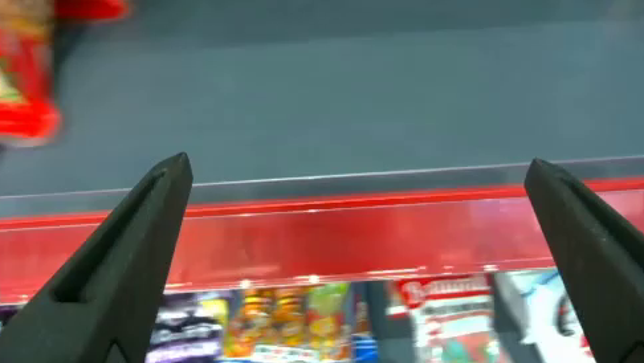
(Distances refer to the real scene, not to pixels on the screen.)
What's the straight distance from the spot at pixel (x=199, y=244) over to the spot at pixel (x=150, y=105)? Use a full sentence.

The 3D distance between the spot at pixel (x=199, y=244) and the spot at pixel (x=150, y=105) comes to 7.9 cm.

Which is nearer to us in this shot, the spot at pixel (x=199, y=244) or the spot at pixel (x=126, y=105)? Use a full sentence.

The nearer to the camera, of the spot at pixel (x=199, y=244) and the spot at pixel (x=126, y=105), is the spot at pixel (x=199, y=244).

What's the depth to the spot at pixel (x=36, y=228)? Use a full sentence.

The camera depth at the spot at pixel (x=36, y=228) is 15.8 cm.

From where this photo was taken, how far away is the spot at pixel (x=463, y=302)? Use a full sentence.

From where the picture was taken, the spot at pixel (x=463, y=302) is about 45.3 cm away.

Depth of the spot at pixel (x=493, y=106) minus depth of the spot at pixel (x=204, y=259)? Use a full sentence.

The difference in camera distance, the spot at pixel (x=493, y=106) minus the spot at pixel (x=204, y=259), is 2.5 cm.

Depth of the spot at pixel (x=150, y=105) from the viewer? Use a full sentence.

The camera is separated from the spot at pixel (x=150, y=105) by 19.9 cm.

